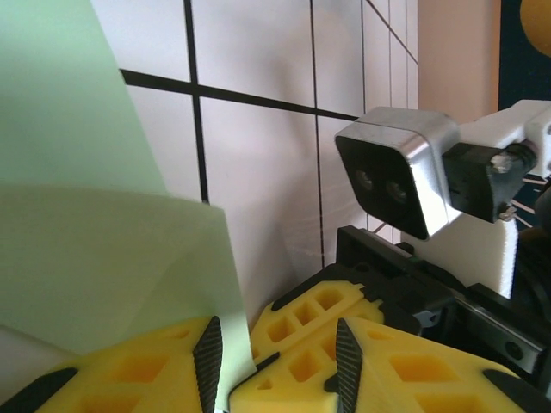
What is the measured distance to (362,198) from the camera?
147mm

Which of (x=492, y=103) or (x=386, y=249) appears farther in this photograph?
(x=492, y=103)

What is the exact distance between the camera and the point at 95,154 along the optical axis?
0.09 metres

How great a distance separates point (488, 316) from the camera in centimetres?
12.4

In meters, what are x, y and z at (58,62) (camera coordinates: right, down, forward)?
(-0.049, -0.033, 0.077)

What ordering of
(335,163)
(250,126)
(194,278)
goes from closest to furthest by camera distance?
(194,278)
(250,126)
(335,163)

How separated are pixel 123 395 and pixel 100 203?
0.156 feet

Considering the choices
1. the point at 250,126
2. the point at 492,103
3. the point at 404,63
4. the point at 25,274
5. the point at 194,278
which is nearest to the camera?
the point at 25,274

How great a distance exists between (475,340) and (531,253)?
6.9 cm

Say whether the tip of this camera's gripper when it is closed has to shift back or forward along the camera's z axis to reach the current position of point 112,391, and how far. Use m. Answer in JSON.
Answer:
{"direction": "back", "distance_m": 0.036}

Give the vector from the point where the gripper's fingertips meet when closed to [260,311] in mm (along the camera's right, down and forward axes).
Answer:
(-7, 12, 59)

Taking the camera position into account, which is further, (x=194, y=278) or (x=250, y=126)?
(x=250, y=126)

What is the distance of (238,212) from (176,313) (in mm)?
48

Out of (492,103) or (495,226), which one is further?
(492,103)

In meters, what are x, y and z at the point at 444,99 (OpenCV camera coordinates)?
(0.285, -0.182, 0.564)

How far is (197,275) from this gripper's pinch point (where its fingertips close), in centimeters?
3.3

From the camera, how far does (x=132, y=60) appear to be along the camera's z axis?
9.3 cm

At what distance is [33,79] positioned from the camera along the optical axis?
0.07 meters

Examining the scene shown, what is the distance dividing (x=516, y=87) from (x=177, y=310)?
625 mm

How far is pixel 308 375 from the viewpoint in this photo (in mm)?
123

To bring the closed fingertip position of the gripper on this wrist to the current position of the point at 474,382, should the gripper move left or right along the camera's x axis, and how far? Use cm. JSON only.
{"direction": "right", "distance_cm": 3.4}

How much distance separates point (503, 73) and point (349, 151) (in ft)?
1.79

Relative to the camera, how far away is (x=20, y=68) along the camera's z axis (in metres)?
0.07

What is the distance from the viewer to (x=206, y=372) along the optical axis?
8.4cm

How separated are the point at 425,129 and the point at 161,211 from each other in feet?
0.29

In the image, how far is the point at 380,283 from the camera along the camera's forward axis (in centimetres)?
14.0

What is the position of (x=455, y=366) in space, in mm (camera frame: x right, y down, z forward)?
(35, 30, 65)
